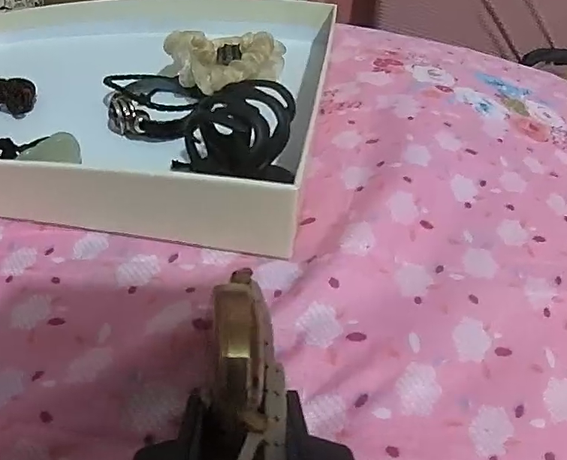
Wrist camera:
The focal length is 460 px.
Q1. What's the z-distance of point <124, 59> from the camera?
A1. 311 millimeters.

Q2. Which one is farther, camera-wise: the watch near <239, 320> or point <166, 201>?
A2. Point <166, 201>.

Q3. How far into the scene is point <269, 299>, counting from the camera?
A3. 154 millimeters.

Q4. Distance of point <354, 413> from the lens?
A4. 124 millimeters.

